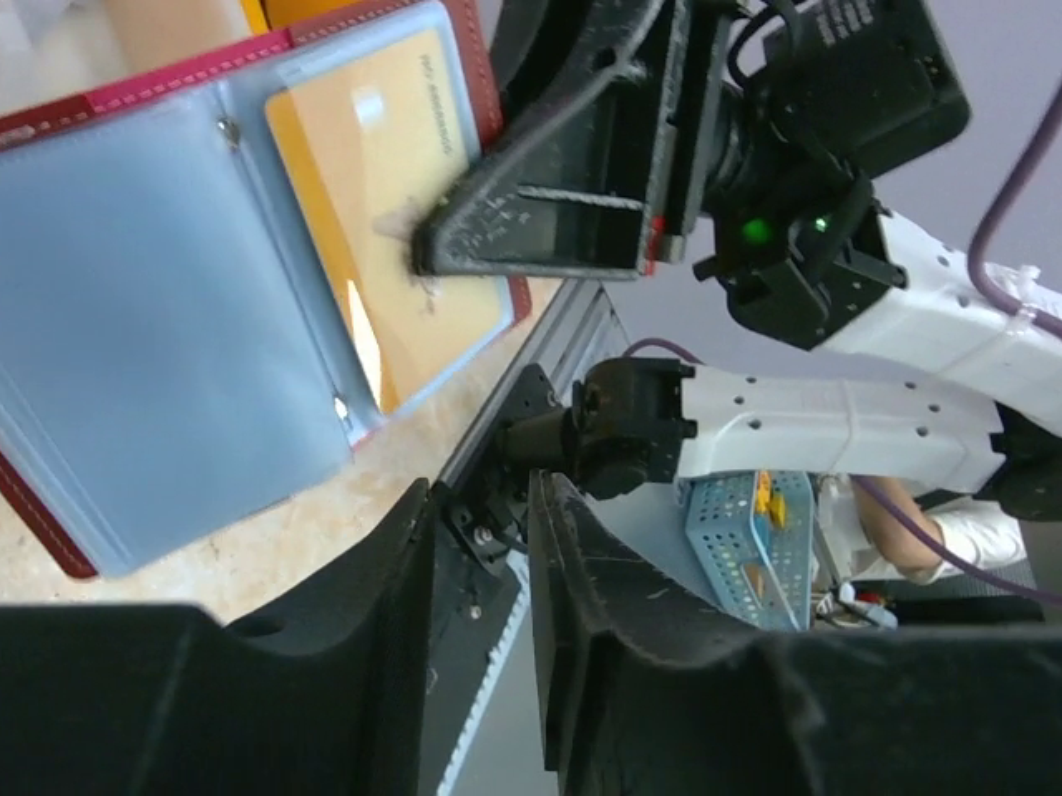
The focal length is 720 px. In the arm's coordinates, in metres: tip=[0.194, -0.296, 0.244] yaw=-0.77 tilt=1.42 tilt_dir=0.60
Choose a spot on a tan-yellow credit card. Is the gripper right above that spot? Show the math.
Tan-yellow credit card: at (364, 123)
Spot straight below the gripper: (15, 605)
Gap right in the picture ≈ -0.034 m (measured in the arm's xy plane; from this camera angle, the point appears right of the landing spot)
Gap up in the picture ≈ 0.084 m
Picture right, in the arm's axes = (cos(yaw), sin(yaw)) = (cos(-0.77), sin(-0.77)) = (0.718, -0.696)
Picture up, in the arm's axes = (-sin(yaw), cos(yaw)) = (0.696, 0.718)
Move = gap right × picture right + gap up × picture up = -0.034 × (0.718, -0.696) + 0.084 × (0.696, 0.718) = (0.034, 0.084) m
Target = tip + move = (0.194, -0.296) + (0.034, 0.084) = (0.228, -0.212) m
Distance to move = √(0.034² + 0.084²) = 0.091 m
Lined up (within 0.02 m)? 0.091 ≥ 0.02, so no
